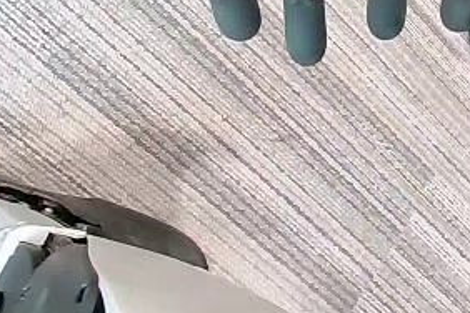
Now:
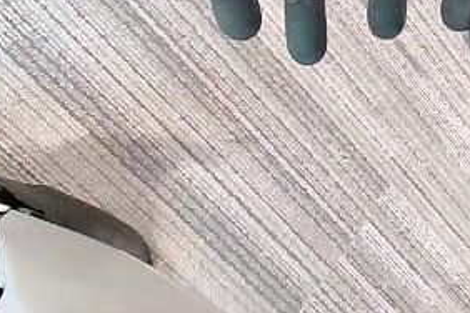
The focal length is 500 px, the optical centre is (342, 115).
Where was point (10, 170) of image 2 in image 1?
[61, 185]
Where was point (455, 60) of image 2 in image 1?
out of view
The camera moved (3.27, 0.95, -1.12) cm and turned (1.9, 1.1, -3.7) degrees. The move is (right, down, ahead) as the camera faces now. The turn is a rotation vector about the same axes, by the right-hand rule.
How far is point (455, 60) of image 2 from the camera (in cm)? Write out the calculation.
In image 1: out of view, so can't triangulate
Depth by eye: about 59.4 cm
